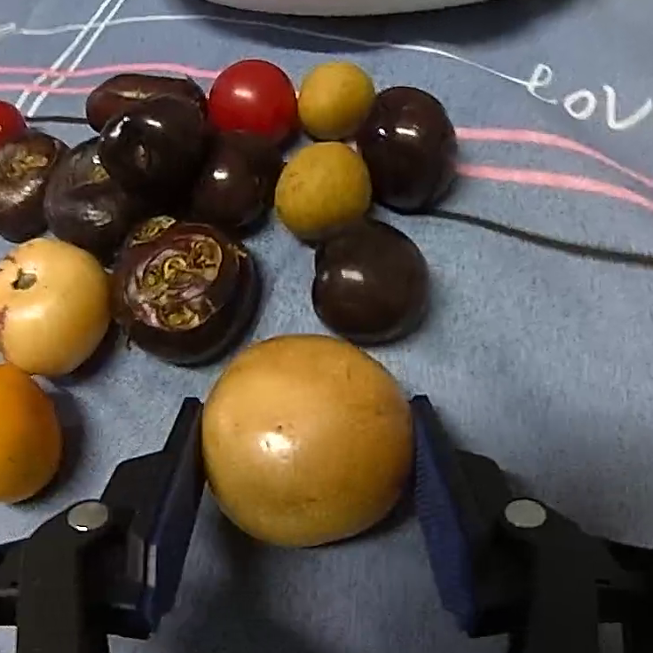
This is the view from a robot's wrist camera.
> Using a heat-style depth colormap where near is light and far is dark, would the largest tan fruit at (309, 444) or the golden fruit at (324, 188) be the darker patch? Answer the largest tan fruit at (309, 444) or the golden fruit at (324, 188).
the golden fruit
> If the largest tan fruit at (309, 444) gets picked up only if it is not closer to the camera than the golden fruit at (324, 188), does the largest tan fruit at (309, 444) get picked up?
no
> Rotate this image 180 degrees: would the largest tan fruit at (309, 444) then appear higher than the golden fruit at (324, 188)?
yes
